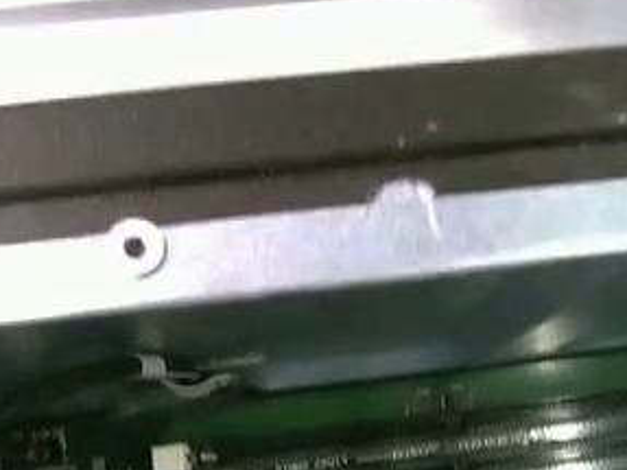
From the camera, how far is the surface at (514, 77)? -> 77 millimetres.
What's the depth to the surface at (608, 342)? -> 216 millimetres.
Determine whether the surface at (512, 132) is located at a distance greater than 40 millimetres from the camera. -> Yes.
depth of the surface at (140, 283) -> 71 millimetres.
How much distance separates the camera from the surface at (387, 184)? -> 75 millimetres.
